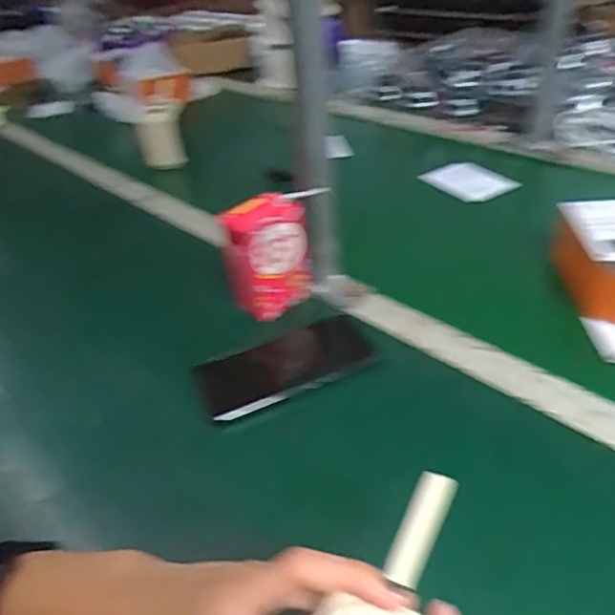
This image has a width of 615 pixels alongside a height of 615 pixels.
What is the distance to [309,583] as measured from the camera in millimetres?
227

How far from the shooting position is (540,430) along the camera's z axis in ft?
1.297

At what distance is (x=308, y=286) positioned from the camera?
21.48 inches

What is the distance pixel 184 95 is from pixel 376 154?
505 millimetres

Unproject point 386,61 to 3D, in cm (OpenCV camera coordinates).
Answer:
(17.6, -54.9, 118.6)

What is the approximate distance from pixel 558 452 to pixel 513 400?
1.89 inches

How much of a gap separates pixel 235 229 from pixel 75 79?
4.650 feet

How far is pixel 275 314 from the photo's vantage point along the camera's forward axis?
0.544 metres

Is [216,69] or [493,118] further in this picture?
[216,69]

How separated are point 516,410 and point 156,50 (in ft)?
4.898

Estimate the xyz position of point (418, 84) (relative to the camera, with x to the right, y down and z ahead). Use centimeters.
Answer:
(20.7, -41.5, 98.9)

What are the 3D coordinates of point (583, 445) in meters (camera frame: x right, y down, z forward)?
(0.200, 0.100, 0.385)

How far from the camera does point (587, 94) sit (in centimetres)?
85.5

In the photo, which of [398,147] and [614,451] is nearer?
[614,451]

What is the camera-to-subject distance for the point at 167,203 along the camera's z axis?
80.8 centimetres

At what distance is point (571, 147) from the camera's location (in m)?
0.760

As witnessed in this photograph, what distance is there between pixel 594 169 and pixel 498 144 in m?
0.143

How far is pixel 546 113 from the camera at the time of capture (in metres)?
0.805

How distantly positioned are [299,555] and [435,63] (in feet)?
3.104

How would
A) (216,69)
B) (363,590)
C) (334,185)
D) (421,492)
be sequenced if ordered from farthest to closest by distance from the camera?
(216,69), (334,185), (421,492), (363,590)

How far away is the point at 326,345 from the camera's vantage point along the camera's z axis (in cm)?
57.2

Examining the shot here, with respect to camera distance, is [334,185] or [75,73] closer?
[334,185]

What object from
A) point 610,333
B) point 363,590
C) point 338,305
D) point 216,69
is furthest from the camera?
point 216,69
